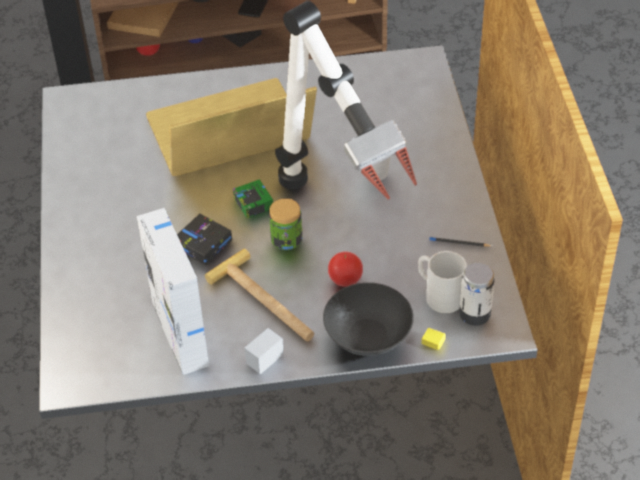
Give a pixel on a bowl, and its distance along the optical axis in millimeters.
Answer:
(368, 318), 2873 millimeters

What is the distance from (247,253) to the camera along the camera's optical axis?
2982 millimetres

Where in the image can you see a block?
(433, 338)

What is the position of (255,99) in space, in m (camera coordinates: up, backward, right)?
(0.350, -3.348, -0.161)

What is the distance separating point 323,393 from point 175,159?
1.023 metres

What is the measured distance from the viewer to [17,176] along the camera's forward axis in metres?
4.484

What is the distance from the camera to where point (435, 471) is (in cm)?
366.3

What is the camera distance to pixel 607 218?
2.558m

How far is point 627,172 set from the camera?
4425mm

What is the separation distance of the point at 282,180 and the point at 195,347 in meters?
0.557

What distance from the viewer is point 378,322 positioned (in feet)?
9.400

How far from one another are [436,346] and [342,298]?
225mm

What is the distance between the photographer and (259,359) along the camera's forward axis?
9.025 feet

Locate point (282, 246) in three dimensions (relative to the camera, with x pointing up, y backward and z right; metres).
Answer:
(-0.015, -3.004, -0.084)

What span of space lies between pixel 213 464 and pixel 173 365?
0.959 m

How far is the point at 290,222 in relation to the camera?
295.3 centimetres

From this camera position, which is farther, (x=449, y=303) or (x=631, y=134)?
(x=631, y=134)

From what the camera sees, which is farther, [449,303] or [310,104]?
[310,104]

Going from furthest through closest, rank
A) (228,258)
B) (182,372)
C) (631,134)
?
(631,134) → (228,258) → (182,372)
